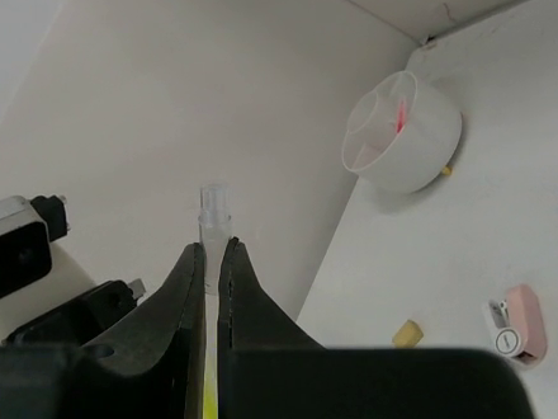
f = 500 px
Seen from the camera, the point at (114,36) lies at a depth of seventy-six centimetres.
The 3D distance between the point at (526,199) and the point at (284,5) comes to fifty-three centimetres.
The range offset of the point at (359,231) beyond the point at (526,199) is twenty-six centimetres.
